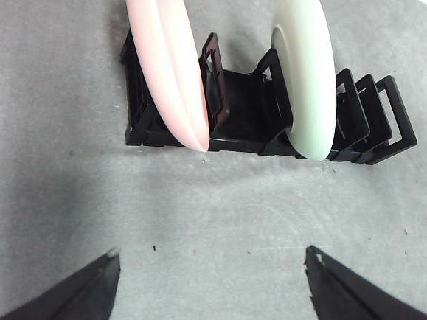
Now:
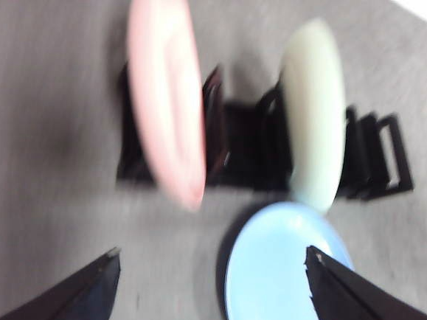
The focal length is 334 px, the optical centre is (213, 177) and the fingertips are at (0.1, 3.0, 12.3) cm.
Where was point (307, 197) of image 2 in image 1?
[307, 148]
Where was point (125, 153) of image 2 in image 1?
[132, 115]
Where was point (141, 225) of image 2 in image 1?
[153, 184]
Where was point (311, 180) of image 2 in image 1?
[308, 129]
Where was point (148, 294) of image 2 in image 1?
[164, 244]
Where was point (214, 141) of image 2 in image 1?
[215, 103]
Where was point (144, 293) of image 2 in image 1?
[159, 244]
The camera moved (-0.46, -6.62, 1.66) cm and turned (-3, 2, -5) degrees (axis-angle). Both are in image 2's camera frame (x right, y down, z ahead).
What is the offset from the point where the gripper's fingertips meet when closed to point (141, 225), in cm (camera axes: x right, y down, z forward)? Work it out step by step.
Same point in image 1: (153, 184)
Lens distortion: small
With the camera's turn undone = (153, 184) rotated by (3, -2, 5) degrees = (141, 161)
Parallax in y = 161 − 225 = -64 px
Pixels from centre = 161 − 177 = -16 px
Depth = (focal length × move down − pixels from centre × move ahead) ÷ parallax = (334 × (-6.62) − (-16) × 1.66) ÷ (-64) = (-2211.08 − (-26.56)) ÷ (-64) = -2184.52 ÷ (-64) = 34.1 cm
Right of the camera = (x − centre x) × depth ÷ focal length = (141 − 213) × 34.1 ÷ 334 = -7.4 cm
Down from the camera = (y − centre y) × depth ÷ focal length = (225 − 177) × 34.1 ÷ 334 = 4.9 cm
Offset = (right, down, depth) − fingertips = (-7.4, 4.9, 34.1) − (0.1, 3.0, 12.3) = (-7.5, 1.9, 21.8) cm
Is that point where the fingertips would close? no
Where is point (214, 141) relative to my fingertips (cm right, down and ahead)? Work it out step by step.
Same point in image 1: (215, 103)
Lens distortion: small
With the camera's turn undone = (215, 103) rotated by (3, -2, 5) degrees = (211, 84)
Parallax in y = 84 − 141 = -57 px
Pixels from centre = 84 − 177 = -93 px
Depth = (focal length × move down − pixels from centre × move ahead) ÷ parallax = (334 × (-6.62) − (-93) × 1.66) ÷ (-57) = (-2211.08 − (-154.38)) ÷ (-57) = -2056.7 ÷ (-57) = 36.1 cm
Right of the camera = (x − centre x) × depth ÷ focal length = (214 − 213) × 36.1 ÷ 334 = 0.1 cm
Down from the camera = (y − centre y) × depth ÷ focal length = (141 − 177) × 36.1 ÷ 334 = -3.9 cm
Offset = (right, down, depth) − fingertips = (0.1, -3.9, 36.1) − (0.1, 3.0, 12.3) = (0.0, -6.9, 23.8) cm
Is that point where the fingertips would close? no
